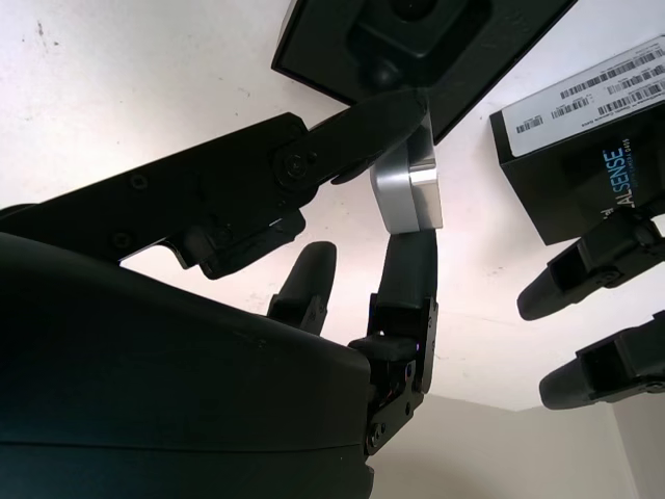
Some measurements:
<question>Can you tell me whether the spot at (72, 66) or the spot at (630, 318) is closer to the camera?
A. the spot at (72, 66)
B. the spot at (630, 318)</question>
<answer>A</answer>
<question>What's the depth to the spot at (448, 51)?
A. 25.2 centimeters
B. 16.4 centimeters</question>
<answer>B</answer>
<question>Tell me by how much the spot at (549, 425) is farther from the camera than the spot at (443, 242).
A. 207.7 centimeters
B. 94.9 centimeters</question>
<answer>B</answer>
